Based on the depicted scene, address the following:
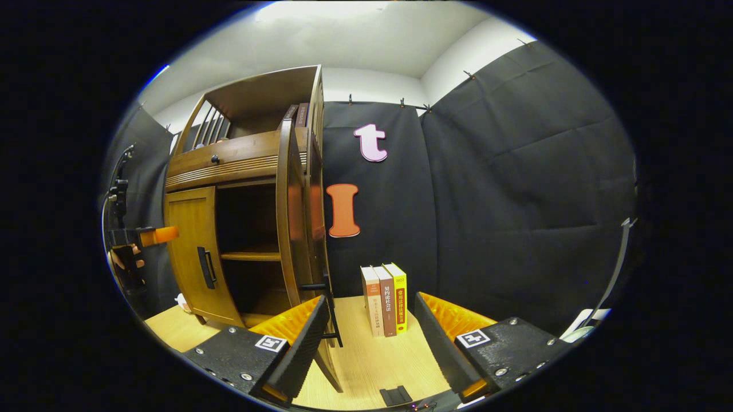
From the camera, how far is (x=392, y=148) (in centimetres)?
89.3

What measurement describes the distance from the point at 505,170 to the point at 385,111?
0.779 m

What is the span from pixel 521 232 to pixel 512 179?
225 millimetres

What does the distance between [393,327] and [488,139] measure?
2.856 feet

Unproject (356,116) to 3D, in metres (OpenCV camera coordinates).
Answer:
(-0.063, -0.596, 0.908)

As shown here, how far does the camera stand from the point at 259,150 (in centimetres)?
36.4

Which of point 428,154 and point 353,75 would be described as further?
point 353,75

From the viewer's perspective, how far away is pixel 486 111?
601mm

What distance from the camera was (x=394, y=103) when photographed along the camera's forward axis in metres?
1.009

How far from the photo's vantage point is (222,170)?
338 mm

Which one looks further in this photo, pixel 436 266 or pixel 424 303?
pixel 436 266

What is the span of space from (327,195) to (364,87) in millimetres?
1654

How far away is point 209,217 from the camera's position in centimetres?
32.2

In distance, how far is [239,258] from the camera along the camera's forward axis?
0.345 meters

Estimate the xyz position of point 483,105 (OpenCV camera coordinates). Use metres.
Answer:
(0.548, -0.565, 0.604)

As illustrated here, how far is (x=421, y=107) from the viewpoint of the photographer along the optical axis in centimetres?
105.0

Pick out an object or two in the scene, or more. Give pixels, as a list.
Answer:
- wooden tabletop [367,360]

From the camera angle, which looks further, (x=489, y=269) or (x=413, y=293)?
(x=413, y=293)
